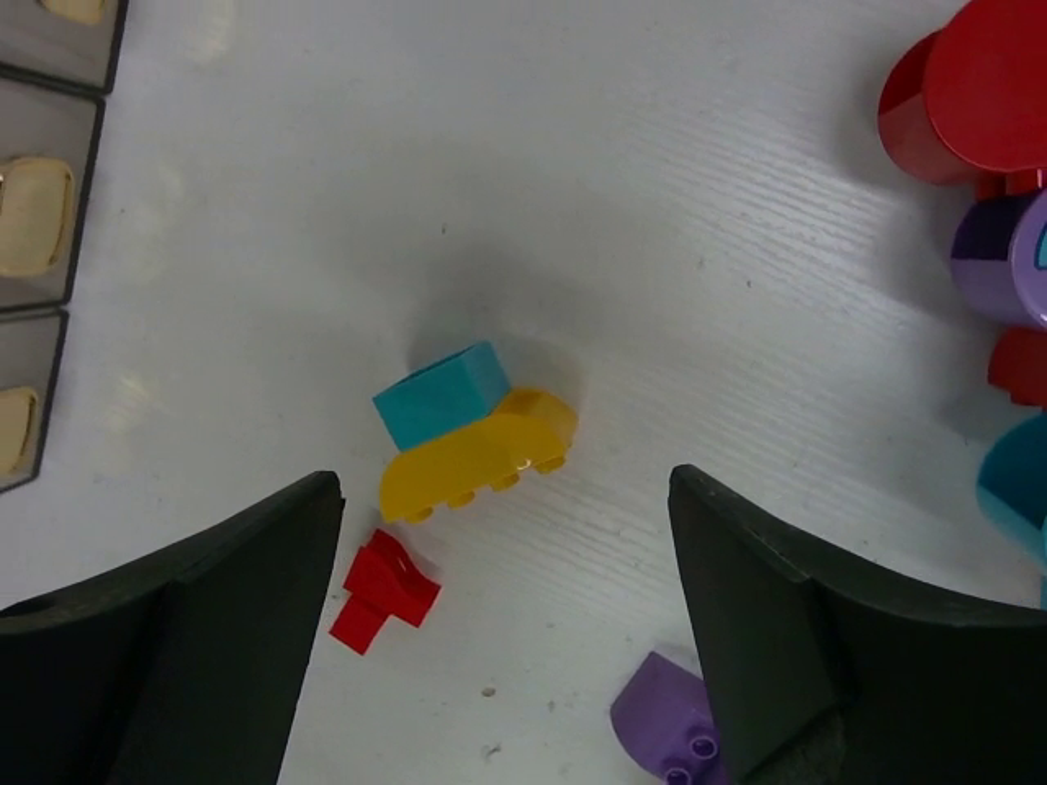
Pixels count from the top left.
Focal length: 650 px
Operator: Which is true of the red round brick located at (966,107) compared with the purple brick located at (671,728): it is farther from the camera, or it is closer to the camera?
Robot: closer
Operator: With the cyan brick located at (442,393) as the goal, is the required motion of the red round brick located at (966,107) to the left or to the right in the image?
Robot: left
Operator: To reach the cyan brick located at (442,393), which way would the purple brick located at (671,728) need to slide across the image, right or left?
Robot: left
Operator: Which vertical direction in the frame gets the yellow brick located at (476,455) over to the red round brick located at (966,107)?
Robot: up
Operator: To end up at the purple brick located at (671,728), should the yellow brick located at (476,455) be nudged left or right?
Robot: right
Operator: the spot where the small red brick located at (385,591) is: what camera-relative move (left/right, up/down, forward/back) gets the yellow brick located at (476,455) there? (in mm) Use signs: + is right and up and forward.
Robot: [-36, -52, +37]
